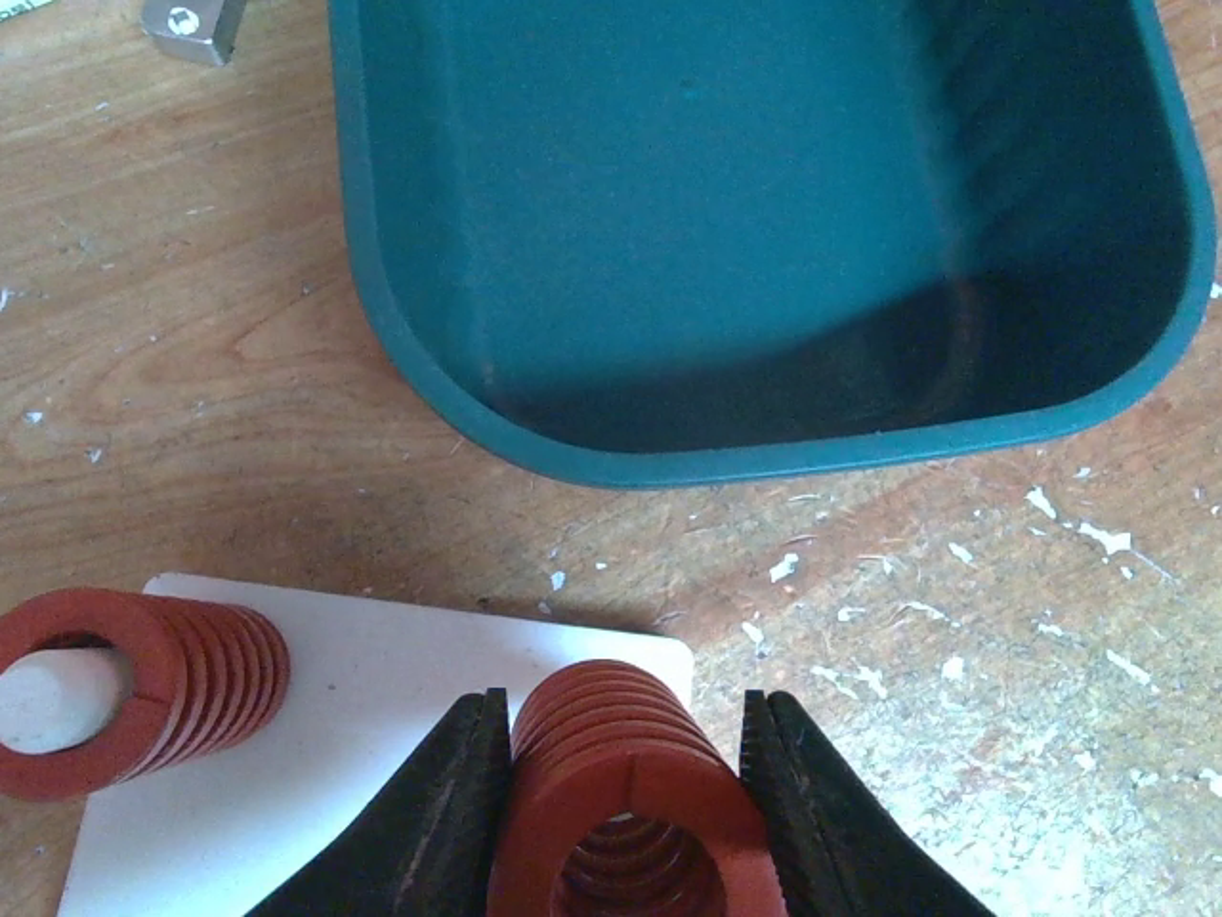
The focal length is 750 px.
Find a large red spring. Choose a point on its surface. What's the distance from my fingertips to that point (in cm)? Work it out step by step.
Where the fingertips would meet: pixel (629, 729), depth: about 9.5 cm
Large red spring: pixel (210, 663), depth: about 12.2 cm
Forward = object depth - fingertip depth = 12.2 - 9.5 = 2.7 cm
Right of the fingertips: about -6.9 cm
Down from the fingertips: about -0.1 cm
Distance = sqrt(forward^2 + right^2 + down^2) = sqrt(2.7^2 + (-6.9)^2 + (-0.1)^2) = 7.4 cm
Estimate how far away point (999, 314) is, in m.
0.19
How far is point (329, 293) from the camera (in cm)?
19.1
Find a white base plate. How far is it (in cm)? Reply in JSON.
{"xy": [197, 839], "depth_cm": 14.9}
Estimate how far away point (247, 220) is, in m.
0.19
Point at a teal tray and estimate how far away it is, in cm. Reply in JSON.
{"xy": [673, 239], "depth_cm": 19.9}
